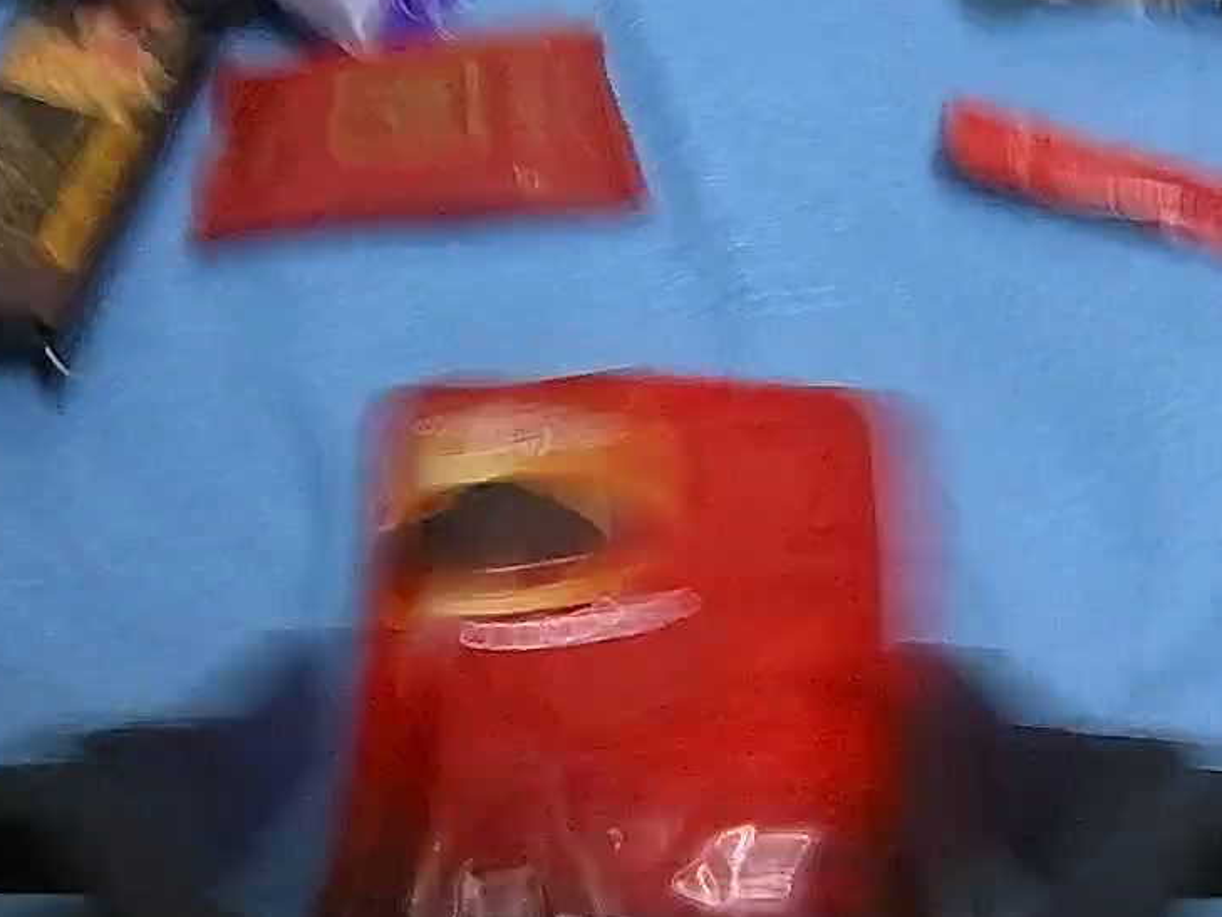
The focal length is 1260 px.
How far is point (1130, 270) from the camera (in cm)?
20.7
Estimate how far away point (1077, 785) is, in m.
0.083
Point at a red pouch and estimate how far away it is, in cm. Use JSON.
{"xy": [493, 123], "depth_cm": 22.7}
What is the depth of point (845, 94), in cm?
23.5
